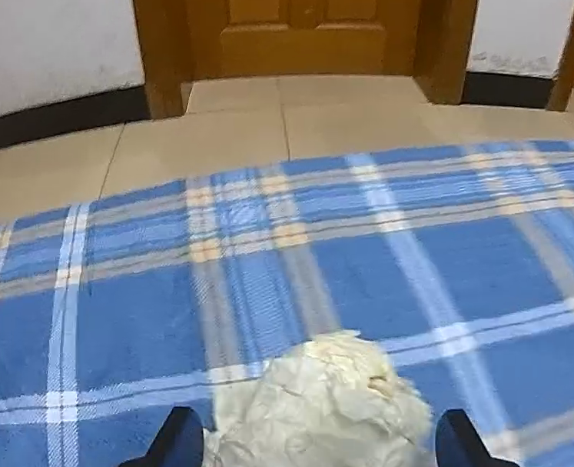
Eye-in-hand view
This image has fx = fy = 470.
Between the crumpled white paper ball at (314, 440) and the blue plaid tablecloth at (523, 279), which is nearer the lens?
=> The crumpled white paper ball is closer.
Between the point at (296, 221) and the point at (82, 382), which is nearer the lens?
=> The point at (82, 382) is closer.
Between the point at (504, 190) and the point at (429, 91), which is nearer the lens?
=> The point at (504, 190) is closer.
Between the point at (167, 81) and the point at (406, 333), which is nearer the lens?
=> The point at (406, 333) is closer.
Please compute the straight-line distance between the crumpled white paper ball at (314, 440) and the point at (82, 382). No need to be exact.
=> I get 105 millimeters.
